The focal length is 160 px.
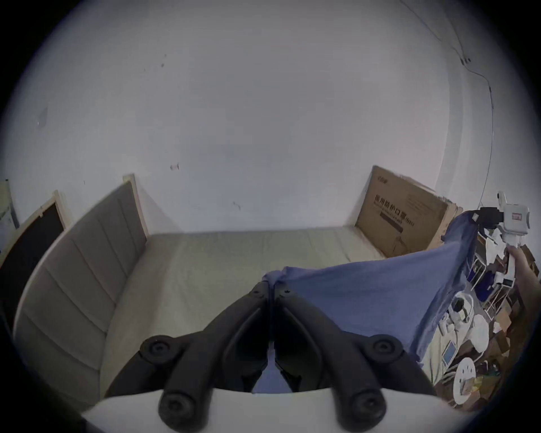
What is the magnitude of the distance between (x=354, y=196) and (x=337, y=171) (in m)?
0.257

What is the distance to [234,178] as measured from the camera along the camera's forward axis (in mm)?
812

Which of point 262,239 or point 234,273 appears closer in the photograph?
point 234,273

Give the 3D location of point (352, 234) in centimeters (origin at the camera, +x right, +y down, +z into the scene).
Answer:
(59.0, 12.6, 105.0)

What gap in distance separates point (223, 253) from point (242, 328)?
0.765 metres

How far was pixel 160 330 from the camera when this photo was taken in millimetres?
379

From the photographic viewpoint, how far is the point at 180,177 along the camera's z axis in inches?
29.07

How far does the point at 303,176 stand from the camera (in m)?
0.888

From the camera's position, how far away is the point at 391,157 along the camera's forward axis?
3.080 feet

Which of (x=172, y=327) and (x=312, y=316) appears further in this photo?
(x=172, y=327)

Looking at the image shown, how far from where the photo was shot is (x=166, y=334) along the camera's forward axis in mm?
374

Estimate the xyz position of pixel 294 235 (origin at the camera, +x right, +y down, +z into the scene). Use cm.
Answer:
(14.4, 11.3, 97.8)

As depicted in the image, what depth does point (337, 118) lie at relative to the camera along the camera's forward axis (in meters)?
0.740

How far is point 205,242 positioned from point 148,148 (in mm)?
601

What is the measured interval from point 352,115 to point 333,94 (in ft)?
0.575

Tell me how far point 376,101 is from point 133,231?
1.621 meters

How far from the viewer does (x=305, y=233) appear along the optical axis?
1.018m

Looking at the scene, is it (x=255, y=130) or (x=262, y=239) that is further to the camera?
(x=262, y=239)

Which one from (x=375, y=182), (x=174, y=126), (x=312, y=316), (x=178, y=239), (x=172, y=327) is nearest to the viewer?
(x=312, y=316)

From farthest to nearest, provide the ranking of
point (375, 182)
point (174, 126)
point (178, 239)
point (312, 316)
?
1. point (375, 182)
2. point (178, 239)
3. point (174, 126)
4. point (312, 316)

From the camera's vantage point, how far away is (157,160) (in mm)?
658

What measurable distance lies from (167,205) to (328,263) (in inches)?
37.19

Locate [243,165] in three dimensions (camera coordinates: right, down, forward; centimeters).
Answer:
(-13.9, -26.5, 78.9)
